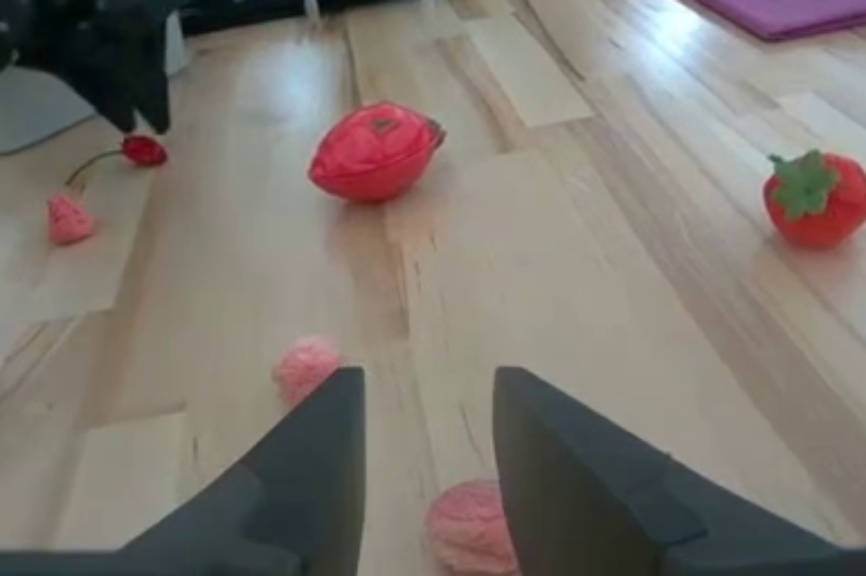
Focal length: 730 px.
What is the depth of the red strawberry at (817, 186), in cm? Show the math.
Physical size ≈ 4.0 cm
Endpoints: (817, 151), (817, 248)
Apparent size = 248 - 151 = 97 px
Depth = focal length × physical size / apparent size = 730 × 4.0 / 97 = 30.1 cm
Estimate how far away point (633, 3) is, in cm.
57.6
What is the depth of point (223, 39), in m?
0.670
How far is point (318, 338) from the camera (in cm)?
29.2
